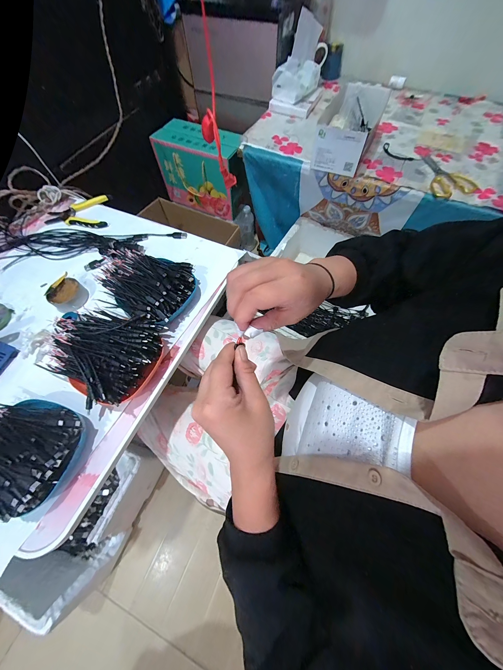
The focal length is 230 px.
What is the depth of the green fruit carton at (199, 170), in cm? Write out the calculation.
Opposite edges: (198, 123), (198, 210)
Real span ≈ 35.7 cm
Apparent span = 210 - 123 = 87 px
Depth = focal length × real span / apparent span = 230 × 35.7 / 87 = 94.4 cm
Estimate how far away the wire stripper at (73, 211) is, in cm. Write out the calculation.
Opposite edges: (45, 221), (107, 226)
Real span ≈ 15.7 cm
Apparent span = √((107 - 45)² + (226 - 221)²) = 62 px
Depth = focal length × real span / apparent span = 230 × 15.7 / 62 = 58.2 cm
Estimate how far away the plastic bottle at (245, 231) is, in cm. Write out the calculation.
Opposite edges: (241, 209), (253, 251)
Real span ≈ 20.9 cm
Apparent span = √((253 - 241)² + (251 - 209)²) = 44 px
Depth = focal length × real span / apparent span = 230 × 20.9 / 44 = 109.2 cm
